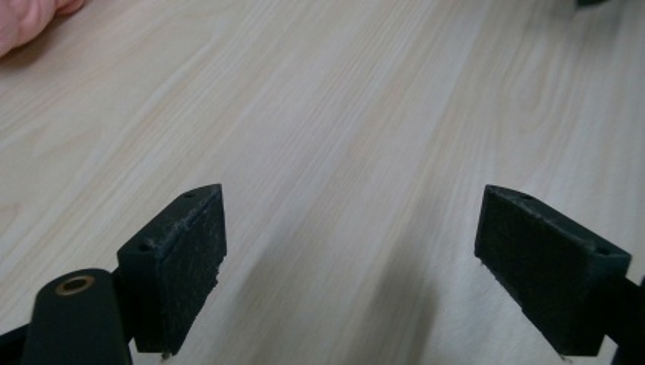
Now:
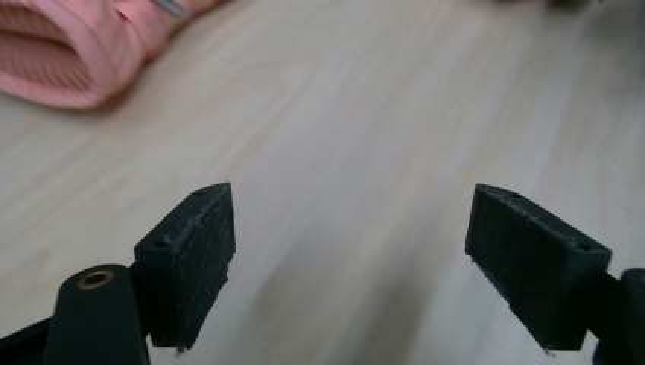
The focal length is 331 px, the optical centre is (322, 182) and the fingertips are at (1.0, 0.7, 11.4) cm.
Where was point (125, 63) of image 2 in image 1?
[32, 9]
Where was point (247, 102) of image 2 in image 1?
[170, 50]
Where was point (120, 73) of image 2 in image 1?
[26, 20]
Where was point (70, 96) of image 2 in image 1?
out of view
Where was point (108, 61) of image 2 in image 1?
[10, 5]
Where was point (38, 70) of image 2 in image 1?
out of view
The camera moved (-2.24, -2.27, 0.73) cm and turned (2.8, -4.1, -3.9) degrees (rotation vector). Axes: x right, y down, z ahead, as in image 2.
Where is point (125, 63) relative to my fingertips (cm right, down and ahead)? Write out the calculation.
In image 1: (32, 9)
Lens distortion: small
Corrected for the turn = (32, 9) rotated by (-2.8, 4.1, 3.9) degrees = (88, 21)
Parallax in y = 21 - 63 = -42 px
Pixels from centre = 21 - 182 = -161 px
Depth = (focal length * move down - pixels from centre * move ahead) / parallax = (331 * (-2.27) - (-161) * 0.73) / (-42) = (-751.37 - (-117.53)) / (-42) = -633.84 / (-42) = 15.1 cm
Right of the camera = (x - centre x) * depth / focal length = (125 - 322) * 15.1 / 331 = -9.0 cm
Down from the camera = (y - centre y) * depth / focal length = (63 - 182) * 15.1 / 331 = -5.4 cm
From the fingertips = (right, down, depth) - fingertips = (-9.0, -5.4, 15.1) - (1.0, 0.7, 11.4) = (-10.0, -6.1, 3.7) cm
Between the fingers? no
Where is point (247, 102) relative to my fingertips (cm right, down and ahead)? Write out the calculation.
In image 1: (170, 50)
Lens distortion: small
Corrected for the turn = (170, 50) rotated by (-2.8, 4.1, 3.9) degrees = (209, 63)
Parallax in y = 63 - 102 = -39 px
Pixels from centre = 63 - 182 = -119 px
Depth = (focal length * move down - pixels from centre * move ahead) / parallax = (331 * (-2.27) - (-119) * 0.73) / (-39) = (-751.37 - (-86.87)) / (-39) = -664.5 / (-39) = 17.0 cm
Right of the camera = (x - centre x) * depth / focal length = (247 - 322) * 17.0 / 331 = -3.9 cm
Down from the camera = (y - centre y) * depth / focal length = (102 - 182) * 17.0 / 331 = -4.1 cm
From the fingertips = (right, down, depth) - fingertips = (-3.9, -4.1, 17.0) - (1.0, 0.7, 11.4) = (-4.9, -4.8, 5.6) cm
Between the fingers? no
